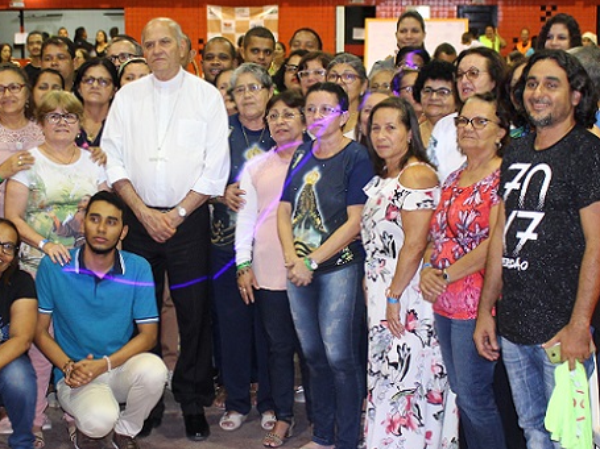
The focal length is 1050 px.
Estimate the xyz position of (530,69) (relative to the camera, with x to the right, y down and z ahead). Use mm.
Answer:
(696, -470, 3239)

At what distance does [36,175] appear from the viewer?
458 centimetres

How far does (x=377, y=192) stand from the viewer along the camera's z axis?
3.94 meters

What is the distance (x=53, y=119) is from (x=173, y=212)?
66 centimetres

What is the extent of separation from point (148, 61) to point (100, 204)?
79 centimetres

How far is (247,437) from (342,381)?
0.73 metres

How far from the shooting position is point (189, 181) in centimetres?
468

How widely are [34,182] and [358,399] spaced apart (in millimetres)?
1687

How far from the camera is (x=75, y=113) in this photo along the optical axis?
459 centimetres

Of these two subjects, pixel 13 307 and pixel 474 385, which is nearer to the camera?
pixel 474 385

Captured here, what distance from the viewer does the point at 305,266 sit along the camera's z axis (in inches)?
165

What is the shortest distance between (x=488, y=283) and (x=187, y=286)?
5.60ft

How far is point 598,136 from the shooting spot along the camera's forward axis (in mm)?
3223

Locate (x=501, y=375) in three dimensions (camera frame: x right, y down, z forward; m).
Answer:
(0.74, 0.56, 3.94)

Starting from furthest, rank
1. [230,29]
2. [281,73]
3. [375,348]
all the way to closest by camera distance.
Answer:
[230,29]
[281,73]
[375,348]

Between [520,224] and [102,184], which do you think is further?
[102,184]

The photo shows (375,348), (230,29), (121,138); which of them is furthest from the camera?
(230,29)

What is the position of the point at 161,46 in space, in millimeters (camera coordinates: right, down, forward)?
(-618, -795, 4677)

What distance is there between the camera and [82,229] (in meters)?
4.65

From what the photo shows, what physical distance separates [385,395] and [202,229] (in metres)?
1.26

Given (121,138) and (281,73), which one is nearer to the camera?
(121,138)

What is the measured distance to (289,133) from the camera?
4449 millimetres

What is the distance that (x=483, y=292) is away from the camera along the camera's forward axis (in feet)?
11.4
